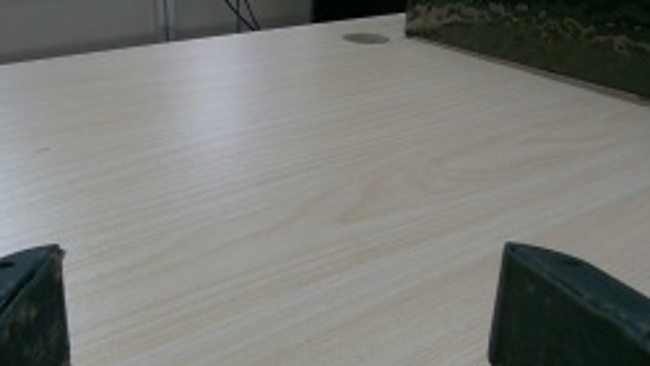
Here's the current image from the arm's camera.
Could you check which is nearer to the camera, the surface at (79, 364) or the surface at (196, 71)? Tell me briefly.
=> Looks like the surface at (79, 364).
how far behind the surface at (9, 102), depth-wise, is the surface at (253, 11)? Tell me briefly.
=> Roughly 154.1 cm.
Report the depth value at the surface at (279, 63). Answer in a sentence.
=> That's 50.1 cm.
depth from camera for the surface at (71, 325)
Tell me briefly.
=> Approximately 17.4 cm.
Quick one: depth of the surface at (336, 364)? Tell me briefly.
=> 17.4 cm, roughly.
